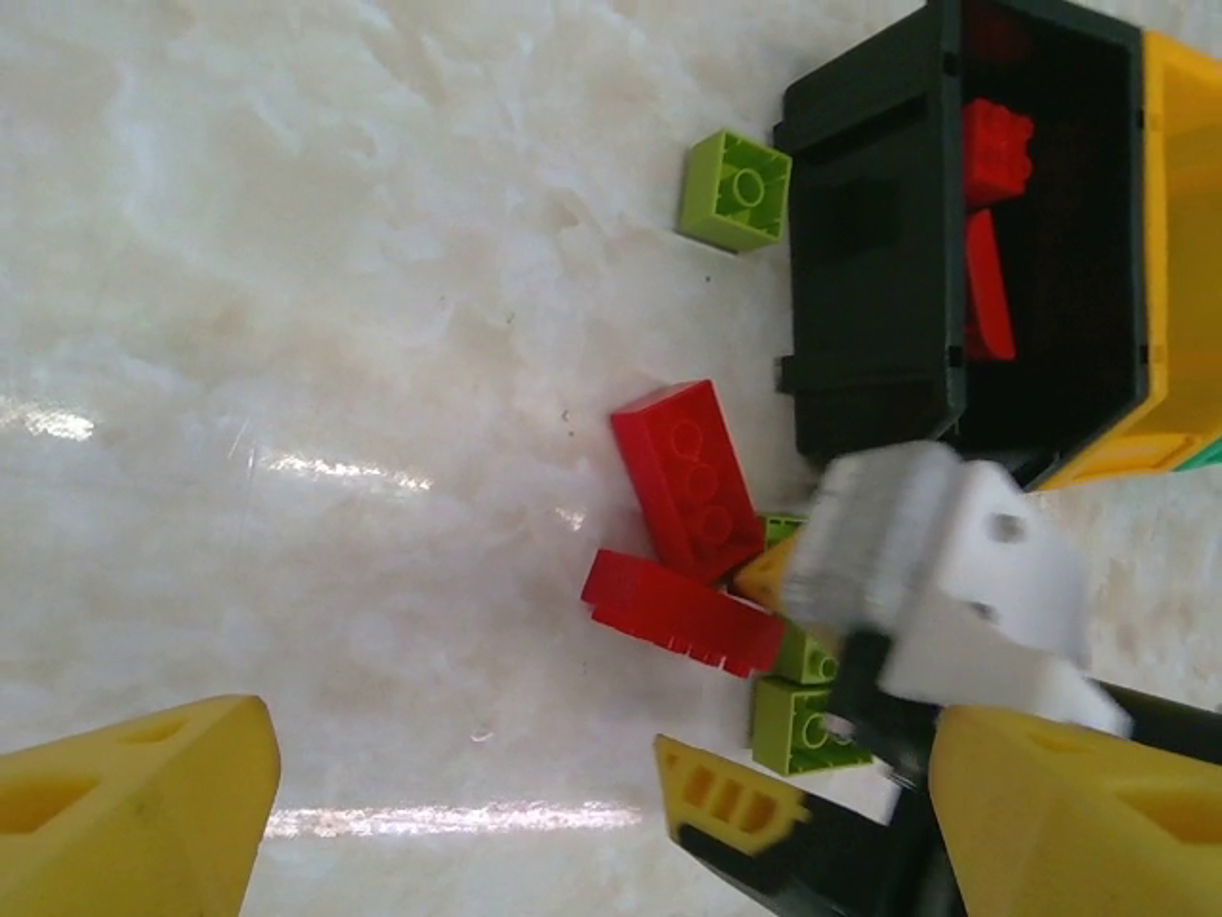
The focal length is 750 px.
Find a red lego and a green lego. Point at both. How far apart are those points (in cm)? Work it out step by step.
Red lego: at (673, 434), depth ≈ 25.0 cm
Green lego: at (736, 186), depth ≈ 26.2 cm
Difference across the image ≈ 9.0 cm
Depth difference = 26.2 - 25.0 = 1.2 cm
Straight-line distance = √(difference across the image² + depth difference²) = √(9.0² + 1.2²) = 9.1 cm
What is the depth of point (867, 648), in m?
0.134
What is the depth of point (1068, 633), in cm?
15.4
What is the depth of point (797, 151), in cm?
28.5
